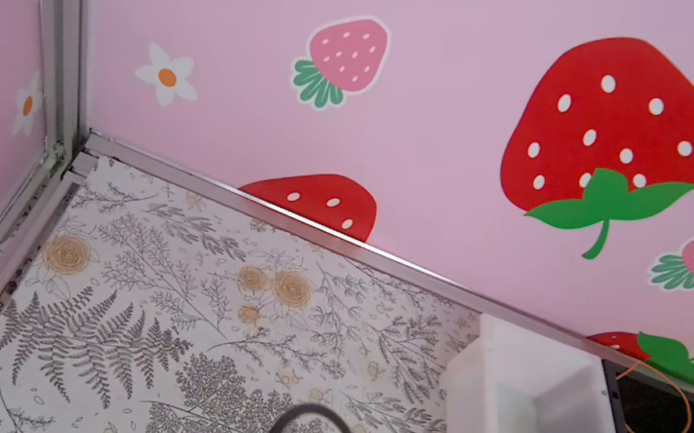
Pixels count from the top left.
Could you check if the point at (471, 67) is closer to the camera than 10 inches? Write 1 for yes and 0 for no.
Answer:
0
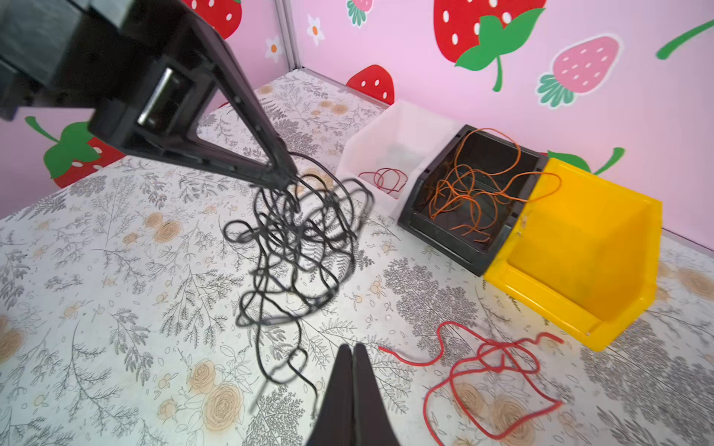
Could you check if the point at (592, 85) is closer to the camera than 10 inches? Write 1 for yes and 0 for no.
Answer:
0
